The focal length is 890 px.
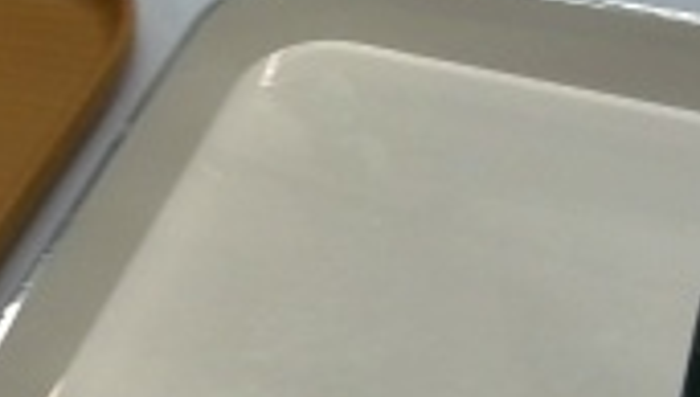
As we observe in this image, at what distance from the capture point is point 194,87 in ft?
0.64

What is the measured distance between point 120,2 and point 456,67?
0.261ft

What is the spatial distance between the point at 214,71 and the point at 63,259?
0.06m

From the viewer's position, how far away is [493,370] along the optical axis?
0.17 meters

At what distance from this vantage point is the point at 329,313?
171mm

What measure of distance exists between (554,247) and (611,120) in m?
0.04

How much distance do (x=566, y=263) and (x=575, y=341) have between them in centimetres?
1.7

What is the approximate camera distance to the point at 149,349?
165mm

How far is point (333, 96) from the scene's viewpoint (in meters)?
0.21

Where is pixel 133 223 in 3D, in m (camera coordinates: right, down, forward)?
(-0.044, 0.005, 0.177)

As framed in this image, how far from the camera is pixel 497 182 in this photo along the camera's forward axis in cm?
19.1

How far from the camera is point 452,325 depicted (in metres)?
0.17

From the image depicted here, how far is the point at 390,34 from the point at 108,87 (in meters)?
0.07

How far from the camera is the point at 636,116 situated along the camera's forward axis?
0.20 meters

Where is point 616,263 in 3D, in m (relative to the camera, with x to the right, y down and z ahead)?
(0.048, 0.013, 0.179)

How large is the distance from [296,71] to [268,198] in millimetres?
37

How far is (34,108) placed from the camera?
0.665 feet

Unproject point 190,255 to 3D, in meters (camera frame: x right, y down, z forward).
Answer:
(-0.032, 0.012, 0.179)
